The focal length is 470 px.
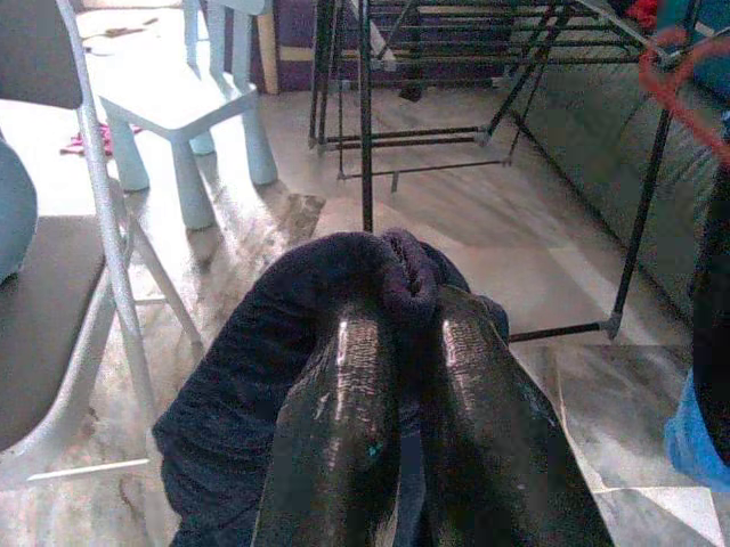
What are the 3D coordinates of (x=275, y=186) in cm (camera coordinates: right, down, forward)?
(-26.2, -24.3, 130.2)

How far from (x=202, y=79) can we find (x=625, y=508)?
4.127ft

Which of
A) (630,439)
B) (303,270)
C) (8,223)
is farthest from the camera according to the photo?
(630,439)

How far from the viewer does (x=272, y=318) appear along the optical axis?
0.325 feet

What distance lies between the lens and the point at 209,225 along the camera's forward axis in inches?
45.75

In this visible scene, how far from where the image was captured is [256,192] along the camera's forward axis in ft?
4.20

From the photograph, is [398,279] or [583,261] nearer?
[398,279]

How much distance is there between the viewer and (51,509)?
0.71m

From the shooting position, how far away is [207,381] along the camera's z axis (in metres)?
0.11

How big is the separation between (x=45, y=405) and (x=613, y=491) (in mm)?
818

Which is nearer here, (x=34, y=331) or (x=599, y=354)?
(x=34, y=331)

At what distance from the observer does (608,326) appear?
98.9cm

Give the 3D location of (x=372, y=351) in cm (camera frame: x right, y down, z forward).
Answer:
(0.0, 1.1, 6.8)

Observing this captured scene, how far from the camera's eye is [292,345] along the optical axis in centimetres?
10.0

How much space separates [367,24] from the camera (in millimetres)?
718

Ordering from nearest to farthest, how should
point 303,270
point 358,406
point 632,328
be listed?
point 358,406, point 303,270, point 632,328

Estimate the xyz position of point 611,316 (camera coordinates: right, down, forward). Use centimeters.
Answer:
(52.0, 9.2, 99.4)

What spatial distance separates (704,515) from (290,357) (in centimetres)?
94.3

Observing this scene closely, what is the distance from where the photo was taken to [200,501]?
0.378 feet

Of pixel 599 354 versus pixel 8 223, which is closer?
pixel 8 223

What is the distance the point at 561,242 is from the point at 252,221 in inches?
31.78

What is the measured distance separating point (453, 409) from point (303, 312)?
0.04m

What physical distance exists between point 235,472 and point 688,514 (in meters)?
0.92
